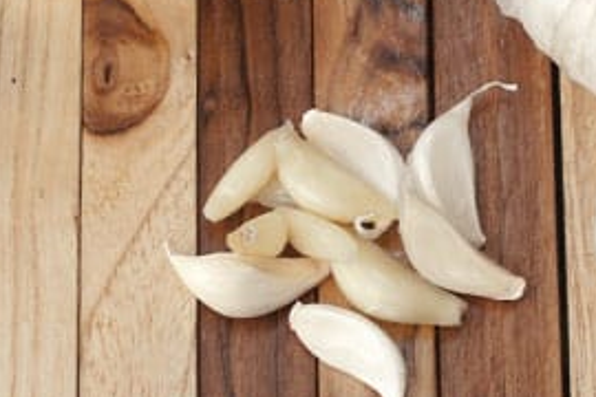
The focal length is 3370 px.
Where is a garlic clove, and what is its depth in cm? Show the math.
Position in the image: (453, 164)
Endpoints: (449, 221), (464, 95)
Span in pixels = sqrt((464 - 449)**2 + (221 - 95)**2) = 127 px
True span ~ 2.4 cm
Depth = focal length * true span / span in pixels = 3370 * 2.4 / 127 = 63.7 cm
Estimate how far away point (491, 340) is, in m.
0.628
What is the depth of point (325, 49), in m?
0.646
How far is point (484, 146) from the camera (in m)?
0.638
